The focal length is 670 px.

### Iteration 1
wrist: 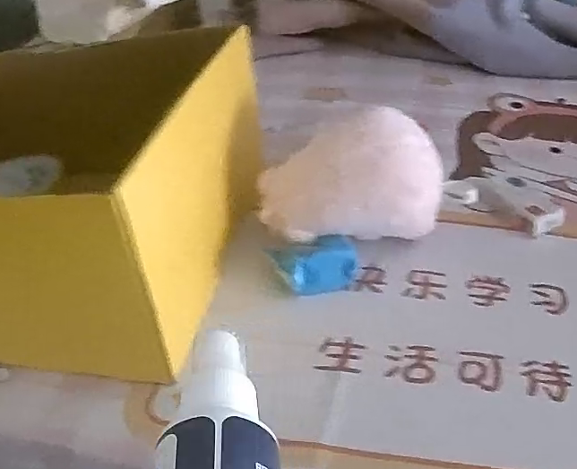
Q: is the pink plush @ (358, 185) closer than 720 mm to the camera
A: Yes
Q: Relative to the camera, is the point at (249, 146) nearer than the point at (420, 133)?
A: No
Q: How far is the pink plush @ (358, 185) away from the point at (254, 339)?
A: ~102 mm

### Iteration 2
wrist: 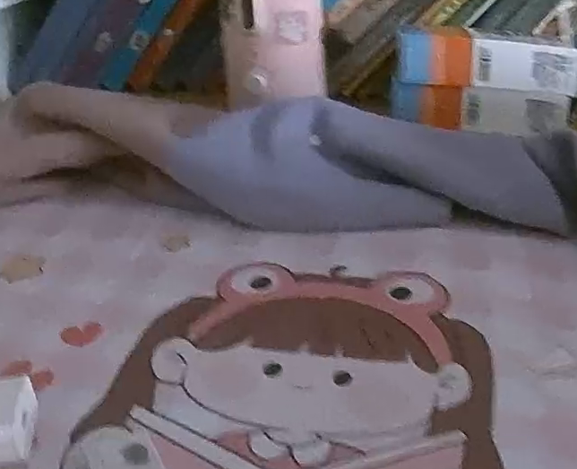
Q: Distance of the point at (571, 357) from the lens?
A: ~345 mm
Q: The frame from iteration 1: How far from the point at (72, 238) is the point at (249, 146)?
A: ~192 mm
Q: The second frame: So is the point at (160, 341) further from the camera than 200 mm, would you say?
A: Yes

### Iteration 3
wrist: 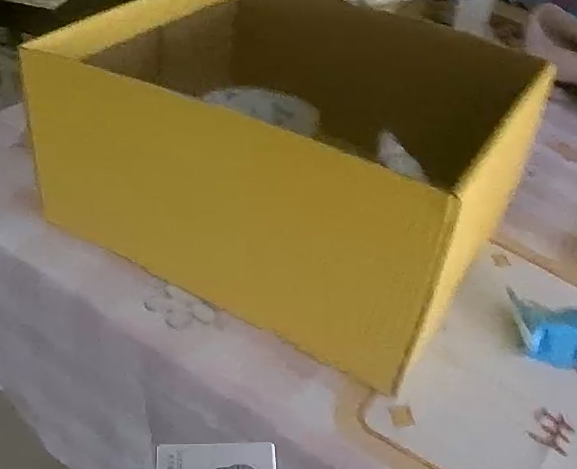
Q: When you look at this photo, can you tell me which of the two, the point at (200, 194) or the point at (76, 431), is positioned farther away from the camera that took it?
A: The point at (76, 431)
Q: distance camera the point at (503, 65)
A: ~411 mm
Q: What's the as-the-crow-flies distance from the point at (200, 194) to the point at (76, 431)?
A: ~216 mm
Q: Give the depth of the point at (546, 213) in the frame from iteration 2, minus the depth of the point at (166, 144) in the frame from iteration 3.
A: 143 mm
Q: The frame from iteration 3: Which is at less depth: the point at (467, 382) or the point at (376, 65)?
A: The point at (467, 382)

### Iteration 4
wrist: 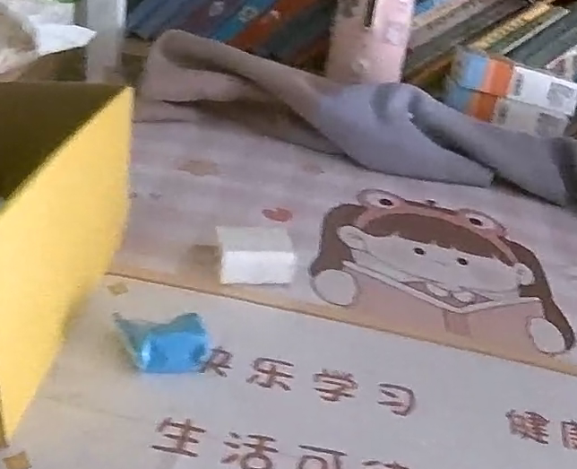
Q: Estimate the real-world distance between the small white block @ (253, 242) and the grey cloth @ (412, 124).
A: ~285 mm
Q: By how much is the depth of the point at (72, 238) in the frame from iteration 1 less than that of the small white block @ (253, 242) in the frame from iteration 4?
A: 167 mm
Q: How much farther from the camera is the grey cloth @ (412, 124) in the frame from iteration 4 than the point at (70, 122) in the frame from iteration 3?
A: 330 mm
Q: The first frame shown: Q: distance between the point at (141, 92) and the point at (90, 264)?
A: ~214 mm
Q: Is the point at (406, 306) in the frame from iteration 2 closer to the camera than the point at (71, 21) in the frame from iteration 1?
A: Yes
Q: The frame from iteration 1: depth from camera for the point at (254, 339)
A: ~359 mm
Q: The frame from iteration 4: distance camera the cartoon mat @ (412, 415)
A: ~368 mm
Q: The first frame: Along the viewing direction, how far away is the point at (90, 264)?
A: ~292 mm
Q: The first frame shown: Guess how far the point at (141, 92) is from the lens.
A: ~471 mm
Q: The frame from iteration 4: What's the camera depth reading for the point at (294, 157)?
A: ~660 mm
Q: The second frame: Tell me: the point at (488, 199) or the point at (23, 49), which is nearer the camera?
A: The point at (488, 199)
